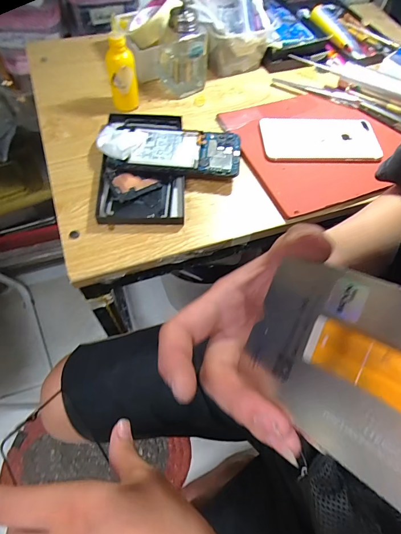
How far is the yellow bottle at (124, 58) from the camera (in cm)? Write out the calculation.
Opposite edges: (112, 17), (130, 111)
Actual size across the line of sight ≈ 12.3 cm
Apparent size = √((130 - 112)² + (111 - 17)²) = 96 px
Focal length ≈ 330 px
Distance = focal length · actual size / apparent size = 330 · 12.3 / 96 = 42.3 cm
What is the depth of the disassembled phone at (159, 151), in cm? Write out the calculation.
Opposite edges: (95, 144), (240, 156)
Actual size across the line of sight ≈ 17.7 cm
Apparent size = √((240 - 95)² + (156 - 144)²) = 145 px
Distance = focal length · actual size / apparent size = 330 · 17.7 / 145 = 40.3 cm
